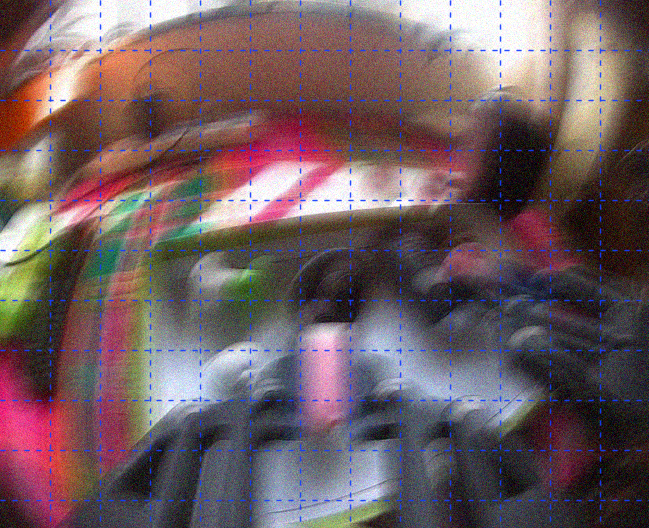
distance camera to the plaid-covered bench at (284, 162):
10 inches
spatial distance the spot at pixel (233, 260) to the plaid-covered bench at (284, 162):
6 inches
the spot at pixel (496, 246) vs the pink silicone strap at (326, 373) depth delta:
3 inches
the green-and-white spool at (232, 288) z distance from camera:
5 inches
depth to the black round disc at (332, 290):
5 inches
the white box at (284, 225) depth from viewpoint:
6 inches
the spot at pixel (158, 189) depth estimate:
8 inches
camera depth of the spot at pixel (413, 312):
6 inches
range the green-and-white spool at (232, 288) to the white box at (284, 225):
2 inches
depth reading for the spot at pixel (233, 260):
6 inches
